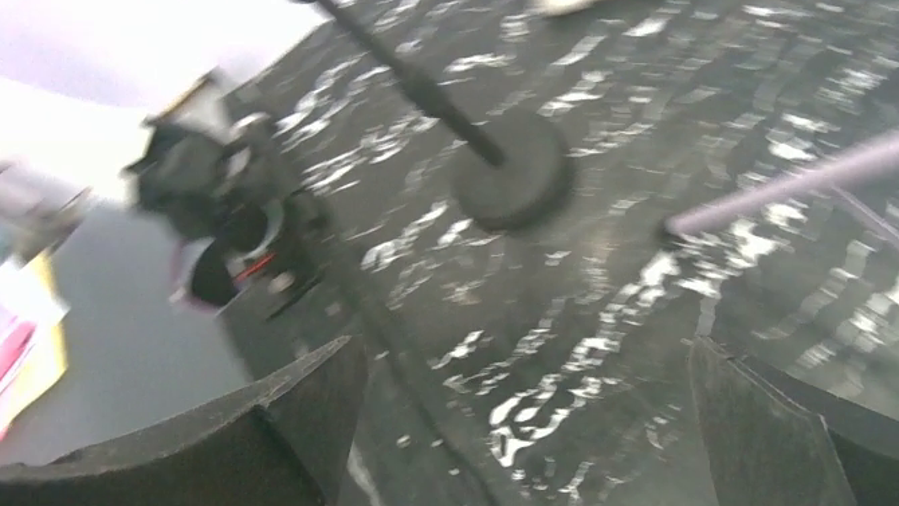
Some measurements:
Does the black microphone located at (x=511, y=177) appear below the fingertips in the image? no
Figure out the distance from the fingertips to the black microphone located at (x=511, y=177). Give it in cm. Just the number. 36.4
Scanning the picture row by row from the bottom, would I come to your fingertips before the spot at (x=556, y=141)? yes
